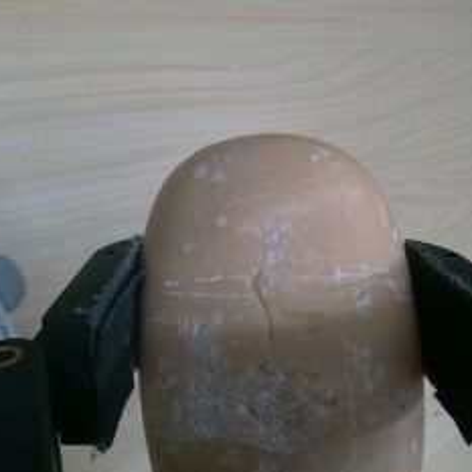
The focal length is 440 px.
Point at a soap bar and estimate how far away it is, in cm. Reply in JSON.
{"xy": [280, 369], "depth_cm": 7.4}
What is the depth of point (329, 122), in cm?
30.2
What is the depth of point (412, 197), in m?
0.319
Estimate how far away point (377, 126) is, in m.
0.326
